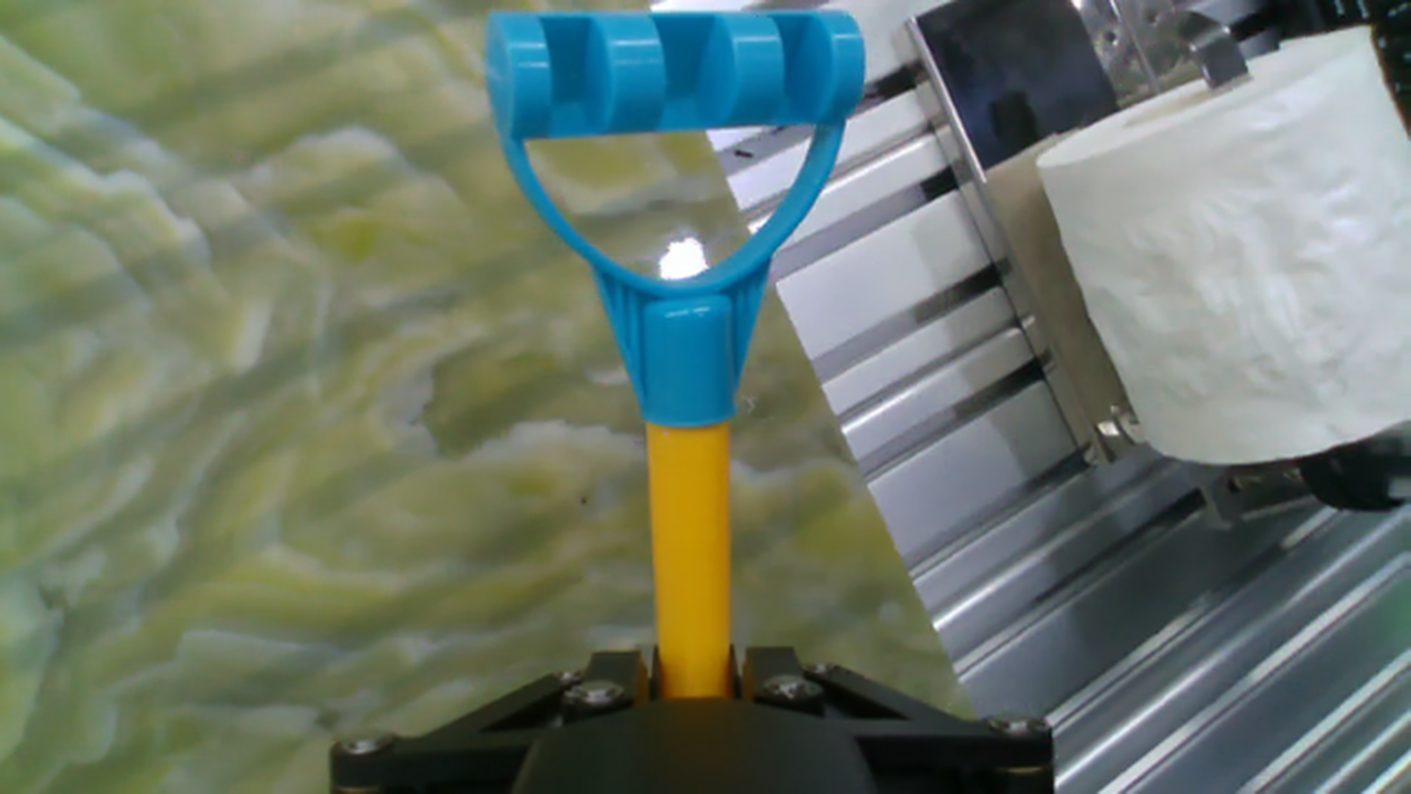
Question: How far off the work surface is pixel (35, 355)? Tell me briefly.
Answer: Its height is 0.000m.

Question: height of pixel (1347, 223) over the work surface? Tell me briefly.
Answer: It's 0.116m up.

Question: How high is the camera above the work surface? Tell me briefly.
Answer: It's 0.318m up.

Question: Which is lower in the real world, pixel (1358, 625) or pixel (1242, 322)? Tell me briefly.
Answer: Pixel (1358, 625) is lower.

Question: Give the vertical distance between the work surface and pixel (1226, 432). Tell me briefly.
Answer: It's 0.079m up.

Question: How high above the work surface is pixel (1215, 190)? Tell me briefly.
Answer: Its height is 0.100m.

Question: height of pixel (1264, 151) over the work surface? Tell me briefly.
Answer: It's 0.111m up.

